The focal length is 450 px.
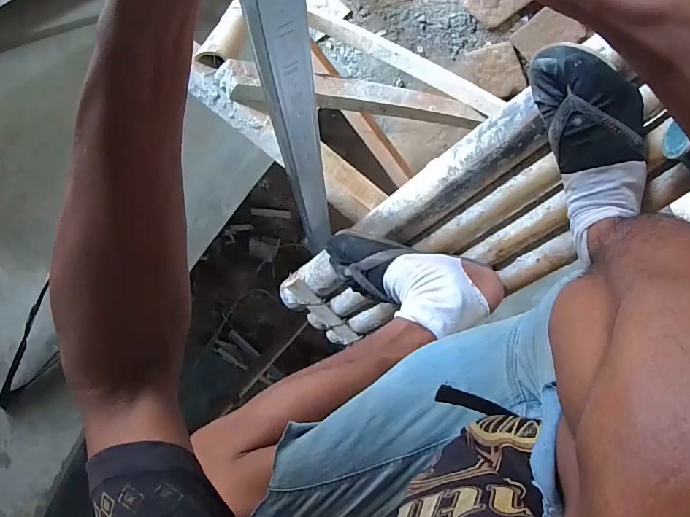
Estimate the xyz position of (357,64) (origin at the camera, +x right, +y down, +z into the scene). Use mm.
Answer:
(45, -893, 1933)

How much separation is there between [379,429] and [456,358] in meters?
0.108

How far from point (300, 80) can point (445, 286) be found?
12.17 inches

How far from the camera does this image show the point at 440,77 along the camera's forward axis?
1011 mm

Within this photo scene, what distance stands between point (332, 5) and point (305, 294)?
1.556 m

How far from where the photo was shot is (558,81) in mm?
383

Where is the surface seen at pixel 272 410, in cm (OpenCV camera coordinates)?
(-7.2, 14.6, 41.0)

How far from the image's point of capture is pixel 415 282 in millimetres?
563

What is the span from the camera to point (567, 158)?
410 mm

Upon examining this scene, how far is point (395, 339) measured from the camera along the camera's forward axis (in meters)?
0.506

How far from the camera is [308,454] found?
0.377 m

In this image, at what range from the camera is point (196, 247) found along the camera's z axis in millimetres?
1083

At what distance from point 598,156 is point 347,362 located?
13.60 inches

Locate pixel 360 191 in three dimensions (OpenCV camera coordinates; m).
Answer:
(0.024, -0.104, 0.696)

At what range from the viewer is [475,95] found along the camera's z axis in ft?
3.382

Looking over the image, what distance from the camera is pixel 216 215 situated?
1.182 meters

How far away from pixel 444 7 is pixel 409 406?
176.3 cm
